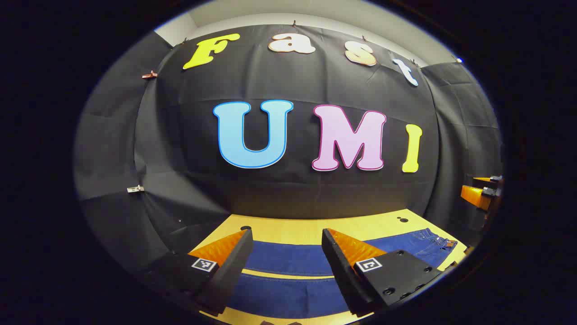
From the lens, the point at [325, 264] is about 34.4 centimeters away.
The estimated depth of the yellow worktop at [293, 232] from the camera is 54.9 centimeters.
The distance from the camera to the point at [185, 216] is 56.3 centimeters.
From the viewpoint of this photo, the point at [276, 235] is 52.8 centimeters away.
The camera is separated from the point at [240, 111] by 50.8 centimeters.
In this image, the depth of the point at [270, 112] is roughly 51.4 centimeters.
